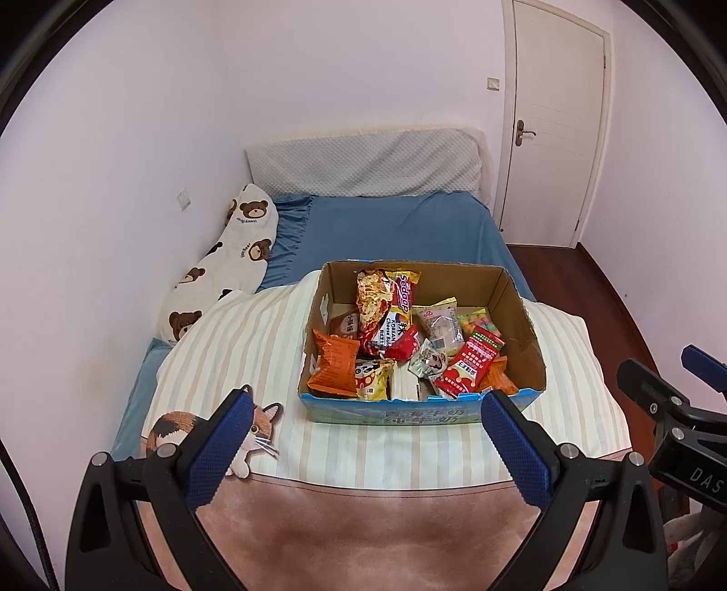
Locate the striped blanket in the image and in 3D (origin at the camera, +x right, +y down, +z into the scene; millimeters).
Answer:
(236,346), at (-228, 57, 449)

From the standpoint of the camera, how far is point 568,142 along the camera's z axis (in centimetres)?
121.1

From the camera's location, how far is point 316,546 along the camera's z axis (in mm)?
272

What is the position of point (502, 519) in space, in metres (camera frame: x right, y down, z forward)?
(0.180, 0.279, 0.272)

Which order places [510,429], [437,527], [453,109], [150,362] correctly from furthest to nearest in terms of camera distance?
[453,109] > [150,362] > [437,527] > [510,429]

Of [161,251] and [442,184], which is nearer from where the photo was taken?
[161,251]

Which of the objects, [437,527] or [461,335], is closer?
[437,527]

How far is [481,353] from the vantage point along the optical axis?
0.409 metres

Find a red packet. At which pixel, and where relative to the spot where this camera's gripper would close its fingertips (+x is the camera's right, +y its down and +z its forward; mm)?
[473,364], offset (156, 42, 266)

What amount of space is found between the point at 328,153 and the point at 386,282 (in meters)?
1.199

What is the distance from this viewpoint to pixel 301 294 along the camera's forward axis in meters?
0.528

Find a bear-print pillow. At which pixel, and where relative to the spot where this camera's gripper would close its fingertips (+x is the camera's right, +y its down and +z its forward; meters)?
(223,268), offset (-0.577, -0.210, 0.876)

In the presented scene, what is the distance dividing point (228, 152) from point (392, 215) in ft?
2.990

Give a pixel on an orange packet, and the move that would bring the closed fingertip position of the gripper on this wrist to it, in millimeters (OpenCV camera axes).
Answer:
[334, 368], offset (-42, 34, 213)

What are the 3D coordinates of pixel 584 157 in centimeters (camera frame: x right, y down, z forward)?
(145.5, -104.4, 125.7)

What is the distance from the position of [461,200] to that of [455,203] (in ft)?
0.175

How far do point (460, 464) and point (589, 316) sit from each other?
5.359 ft

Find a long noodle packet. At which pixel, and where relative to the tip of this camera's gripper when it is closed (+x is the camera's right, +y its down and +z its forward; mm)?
[386,309], offset (28, -39, 292)

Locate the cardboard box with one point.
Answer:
[523,318]

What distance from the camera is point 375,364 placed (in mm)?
389

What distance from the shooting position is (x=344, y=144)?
1.276 metres

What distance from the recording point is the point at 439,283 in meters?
0.465

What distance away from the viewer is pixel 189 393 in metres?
0.392
